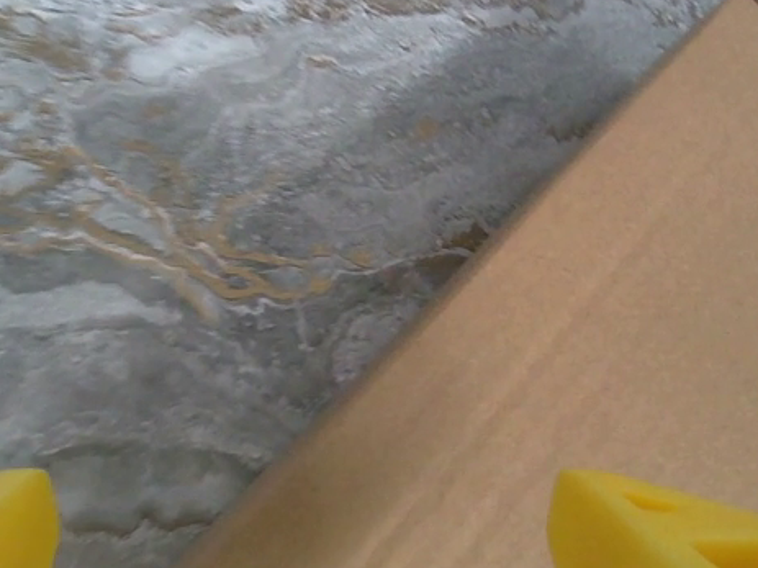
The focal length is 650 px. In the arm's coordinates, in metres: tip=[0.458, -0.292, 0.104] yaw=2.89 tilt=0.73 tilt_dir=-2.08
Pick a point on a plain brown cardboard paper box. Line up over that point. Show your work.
Plain brown cardboard paper box: pixel (624, 333)
Going straight down, the gripper lands at: (270, 490)
Gap right in the image ~ 0.079 m
Gap up in the image ~ 0.032 m
Image right, in the arm's axes = (cos(yaw), sin(yaw)) = (cos(2.89), sin(2.89)) = (-0.969, 0.249)
Image up, in the arm's axes = (-sin(yaw), cos(yaw)) = (-0.249, -0.969)
Move = gap right * image right + gap up * image up = 0.079 * (-0.969, 0.249) + 0.032 * (-0.249, -0.969) = (-0.085, -0.011) m
Goal = tip + move = (0.458, -0.292) + (-0.085, -0.011) = (0.373, -0.303) m
Length of the move = sqrt((-0.085)**2 + (-0.011)**2) = 0.086 m
Lined up before moving (within 0.02 m)? 0.086 >= 0.02, so no
